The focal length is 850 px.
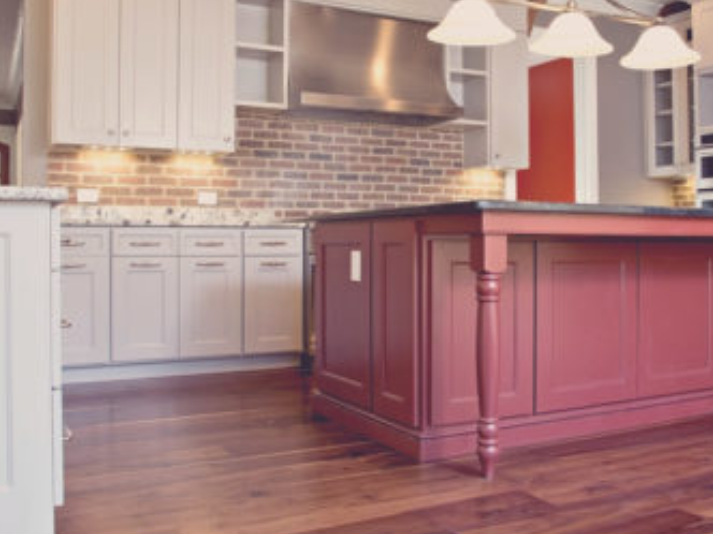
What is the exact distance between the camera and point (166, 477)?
2610mm

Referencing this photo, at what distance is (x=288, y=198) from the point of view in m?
5.71

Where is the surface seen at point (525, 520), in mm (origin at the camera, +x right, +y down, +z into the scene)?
(425, 641, 2084)

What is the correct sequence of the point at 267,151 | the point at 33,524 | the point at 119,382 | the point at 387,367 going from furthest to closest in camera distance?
the point at 267,151 > the point at 119,382 > the point at 387,367 > the point at 33,524

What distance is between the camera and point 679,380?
332 centimetres

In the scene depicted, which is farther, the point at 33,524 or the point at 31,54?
the point at 31,54

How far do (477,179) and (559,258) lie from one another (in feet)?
11.1

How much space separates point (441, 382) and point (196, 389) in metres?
1.96

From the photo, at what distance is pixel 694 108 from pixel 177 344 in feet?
13.5

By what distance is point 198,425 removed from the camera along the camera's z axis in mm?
3400

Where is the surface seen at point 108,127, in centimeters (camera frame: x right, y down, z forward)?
(-138, -78, 497)

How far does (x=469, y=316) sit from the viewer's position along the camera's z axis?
2.85m

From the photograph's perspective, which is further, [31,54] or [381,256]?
[31,54]

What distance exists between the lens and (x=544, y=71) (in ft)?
26.5

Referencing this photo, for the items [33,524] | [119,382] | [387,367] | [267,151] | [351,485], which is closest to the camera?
[33,524]

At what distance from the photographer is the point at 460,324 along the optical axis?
284cm

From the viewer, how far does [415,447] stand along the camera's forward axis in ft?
9.05

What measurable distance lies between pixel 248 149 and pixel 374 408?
290 centimetres

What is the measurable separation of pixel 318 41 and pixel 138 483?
3.65 metres

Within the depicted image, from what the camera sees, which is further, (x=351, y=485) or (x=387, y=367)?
(x=387, y=367)

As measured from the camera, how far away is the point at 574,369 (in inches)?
120

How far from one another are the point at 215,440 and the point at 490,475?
43.1 inches

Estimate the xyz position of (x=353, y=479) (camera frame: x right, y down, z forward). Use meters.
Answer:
(-0.01, 0.64, 2.53)
